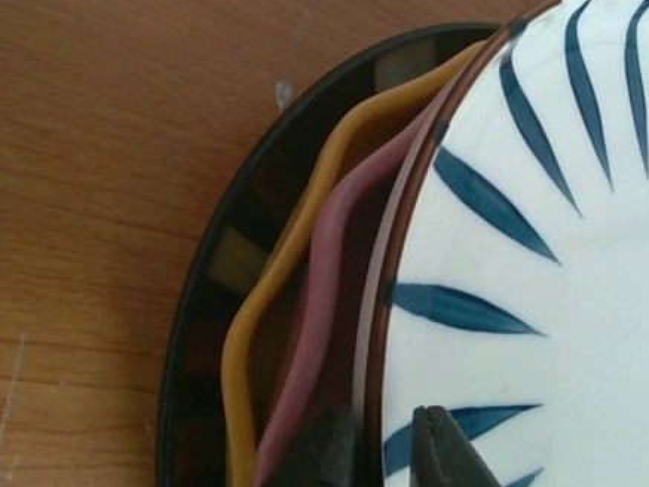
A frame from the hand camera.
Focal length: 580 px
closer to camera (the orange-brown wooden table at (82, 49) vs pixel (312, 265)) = pixel (312, 265)
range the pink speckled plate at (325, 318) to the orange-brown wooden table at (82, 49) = 87 millimeters
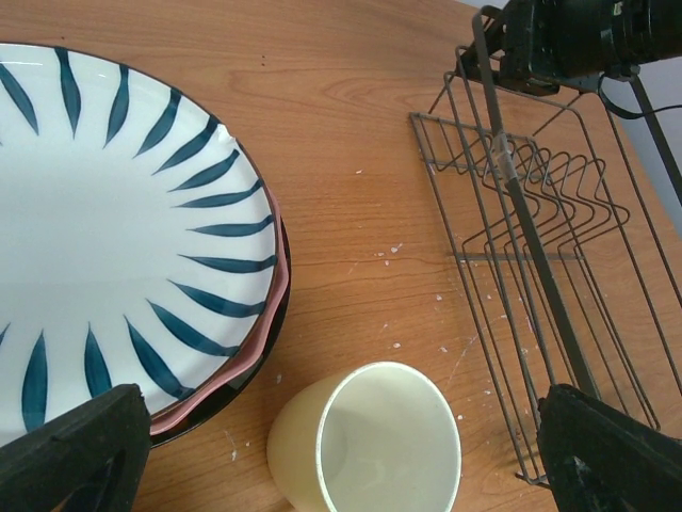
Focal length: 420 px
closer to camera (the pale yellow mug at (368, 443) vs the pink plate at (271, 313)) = the pink plate
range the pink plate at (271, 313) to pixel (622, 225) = 566 millimeters
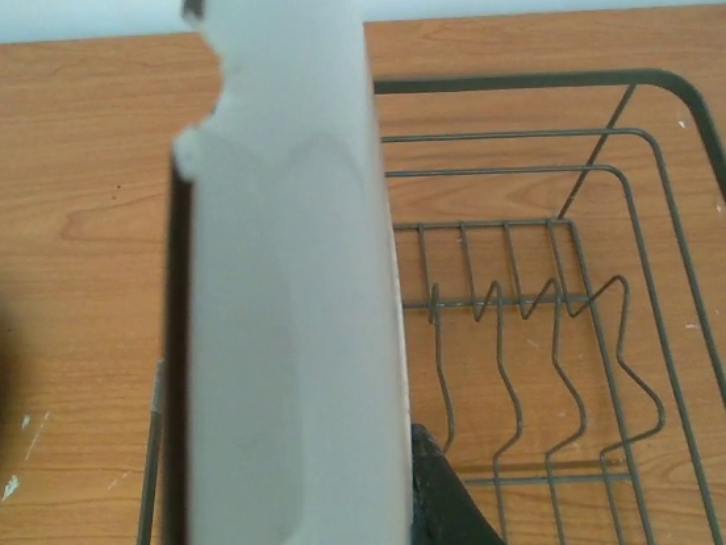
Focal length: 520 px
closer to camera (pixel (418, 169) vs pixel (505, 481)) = pixel (505, 481)
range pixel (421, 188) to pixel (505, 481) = 206 millimeters
